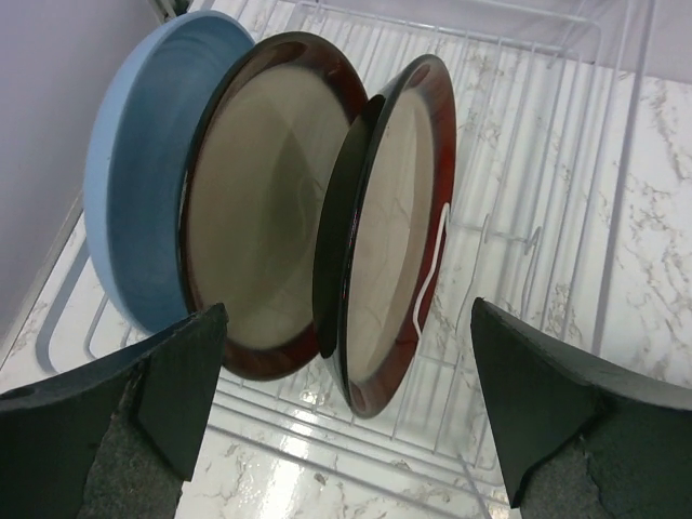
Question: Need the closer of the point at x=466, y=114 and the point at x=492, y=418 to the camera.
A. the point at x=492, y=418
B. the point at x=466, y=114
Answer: A

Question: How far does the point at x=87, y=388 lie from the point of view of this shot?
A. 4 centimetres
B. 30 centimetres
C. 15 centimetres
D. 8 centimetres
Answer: D

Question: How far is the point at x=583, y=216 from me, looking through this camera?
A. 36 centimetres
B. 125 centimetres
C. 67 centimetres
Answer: A

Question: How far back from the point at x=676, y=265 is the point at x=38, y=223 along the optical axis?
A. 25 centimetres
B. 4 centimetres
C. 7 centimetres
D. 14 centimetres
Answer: C

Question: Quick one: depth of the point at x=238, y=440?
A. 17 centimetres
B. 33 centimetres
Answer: B

